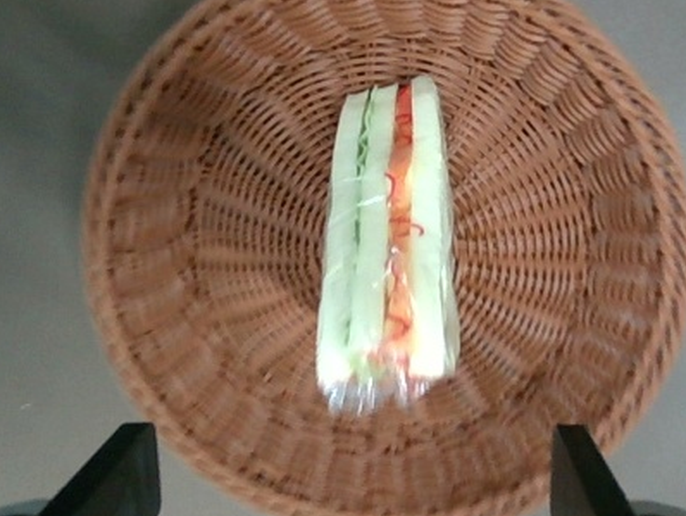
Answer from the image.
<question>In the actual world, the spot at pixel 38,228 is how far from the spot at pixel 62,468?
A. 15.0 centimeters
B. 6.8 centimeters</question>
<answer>A</answer>
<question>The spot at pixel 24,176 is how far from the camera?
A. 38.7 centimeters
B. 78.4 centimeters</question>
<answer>A</answer>
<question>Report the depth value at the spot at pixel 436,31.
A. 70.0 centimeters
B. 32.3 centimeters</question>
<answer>B</answer>
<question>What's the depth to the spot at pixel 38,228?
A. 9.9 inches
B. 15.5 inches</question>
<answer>B</answer>
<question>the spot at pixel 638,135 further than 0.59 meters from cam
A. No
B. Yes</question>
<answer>A</answer>
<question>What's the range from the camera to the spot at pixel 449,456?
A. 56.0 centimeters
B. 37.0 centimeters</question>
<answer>B</answer>
